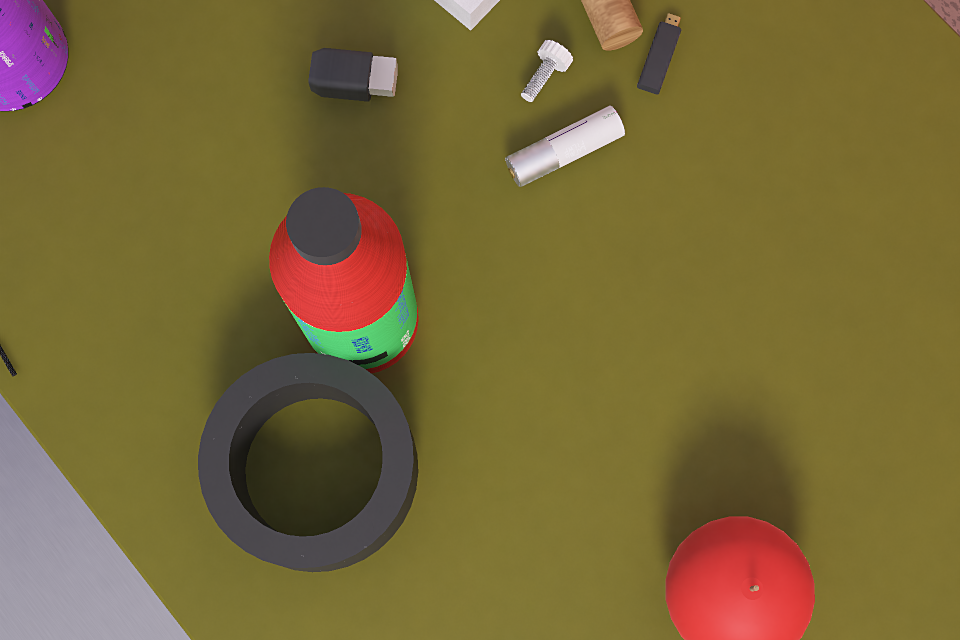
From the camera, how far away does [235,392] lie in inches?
26.85

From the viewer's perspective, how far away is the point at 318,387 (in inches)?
27.35

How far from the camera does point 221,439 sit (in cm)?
67.7

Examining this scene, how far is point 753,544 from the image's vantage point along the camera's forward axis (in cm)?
65.1

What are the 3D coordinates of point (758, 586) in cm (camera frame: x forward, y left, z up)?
(63.1, -12.8, -12.3)

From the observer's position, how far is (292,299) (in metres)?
0.61

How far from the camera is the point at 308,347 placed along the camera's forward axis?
28.98 inches

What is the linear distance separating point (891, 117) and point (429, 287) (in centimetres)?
27.4

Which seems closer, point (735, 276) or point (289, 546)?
point (289, 546)

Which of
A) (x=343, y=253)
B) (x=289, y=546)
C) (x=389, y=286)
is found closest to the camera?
(x=343, y=253)

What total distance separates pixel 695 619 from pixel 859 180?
0.27 m

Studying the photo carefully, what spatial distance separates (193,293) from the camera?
743 millimetres

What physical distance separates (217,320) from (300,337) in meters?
0.05

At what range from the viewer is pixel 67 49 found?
0.77 meters

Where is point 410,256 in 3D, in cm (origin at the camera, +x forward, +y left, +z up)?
(74.7, 3.8, 3.5)

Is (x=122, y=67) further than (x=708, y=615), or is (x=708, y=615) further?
(x=122, y=67)

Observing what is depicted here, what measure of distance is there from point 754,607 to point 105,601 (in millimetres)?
979
